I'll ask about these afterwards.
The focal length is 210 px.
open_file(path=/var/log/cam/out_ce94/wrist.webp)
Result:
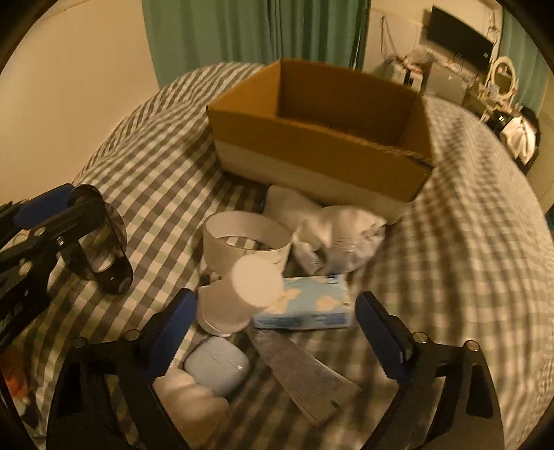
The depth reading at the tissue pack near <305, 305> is fourteen centimetres.
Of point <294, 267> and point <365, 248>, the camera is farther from point <294, 267>.
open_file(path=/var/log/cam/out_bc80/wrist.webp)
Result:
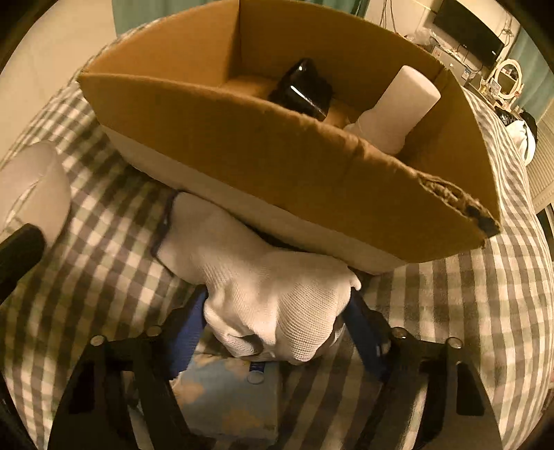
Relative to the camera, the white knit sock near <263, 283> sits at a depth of ten centimetres.
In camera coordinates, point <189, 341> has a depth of eight centimetres.
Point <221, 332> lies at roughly nine centimetres from the camera.
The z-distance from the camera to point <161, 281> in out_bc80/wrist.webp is thirteen centimetres.
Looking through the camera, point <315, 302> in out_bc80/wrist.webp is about nine centimetres away.
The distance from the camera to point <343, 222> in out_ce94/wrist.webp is seventeen centimetres.
